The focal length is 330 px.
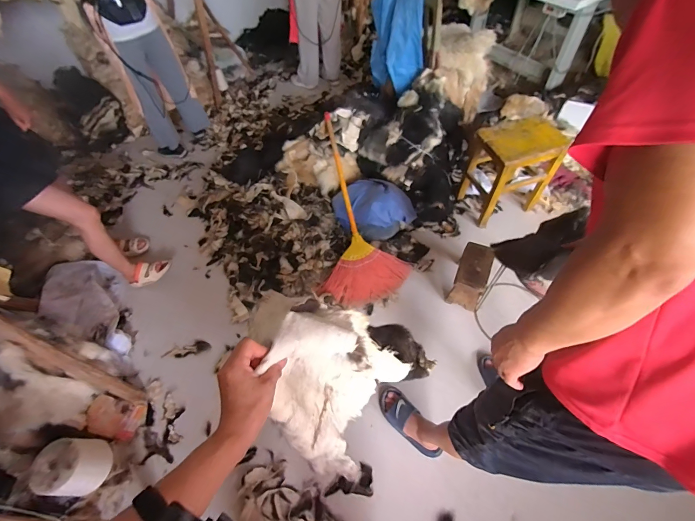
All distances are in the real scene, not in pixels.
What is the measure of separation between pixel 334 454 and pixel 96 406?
1.104m

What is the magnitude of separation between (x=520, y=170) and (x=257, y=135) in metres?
1.539

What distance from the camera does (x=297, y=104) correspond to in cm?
224.5

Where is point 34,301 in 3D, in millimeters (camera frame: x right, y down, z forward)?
(-1209, 159, 1282)

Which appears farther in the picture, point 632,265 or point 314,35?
point 314,35

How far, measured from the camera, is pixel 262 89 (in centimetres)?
230.9

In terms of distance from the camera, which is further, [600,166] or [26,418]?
[26,418]

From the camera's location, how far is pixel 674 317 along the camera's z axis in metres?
0.368

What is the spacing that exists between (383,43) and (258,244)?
1.170 metres

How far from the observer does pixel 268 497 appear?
1.112 metres

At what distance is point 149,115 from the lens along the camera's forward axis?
185.0 centimetres

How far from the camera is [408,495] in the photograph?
1.092m

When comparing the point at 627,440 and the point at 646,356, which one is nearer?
the point at 646,356

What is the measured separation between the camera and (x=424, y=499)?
3.546ft

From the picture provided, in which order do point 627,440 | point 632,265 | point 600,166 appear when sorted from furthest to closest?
point 627,440
point 600,166
point 632,265

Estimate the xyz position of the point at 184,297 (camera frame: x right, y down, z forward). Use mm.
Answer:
(-767, 176, 1562)

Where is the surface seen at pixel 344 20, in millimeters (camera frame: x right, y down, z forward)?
(-21, -1691, 2337)

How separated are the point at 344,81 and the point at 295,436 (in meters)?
2.415

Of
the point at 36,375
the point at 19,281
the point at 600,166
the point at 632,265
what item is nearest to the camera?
the point at 632,265

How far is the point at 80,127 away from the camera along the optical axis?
190.5cm

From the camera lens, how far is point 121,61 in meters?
1.572

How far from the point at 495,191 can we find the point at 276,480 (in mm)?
1419

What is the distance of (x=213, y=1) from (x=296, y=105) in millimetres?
737
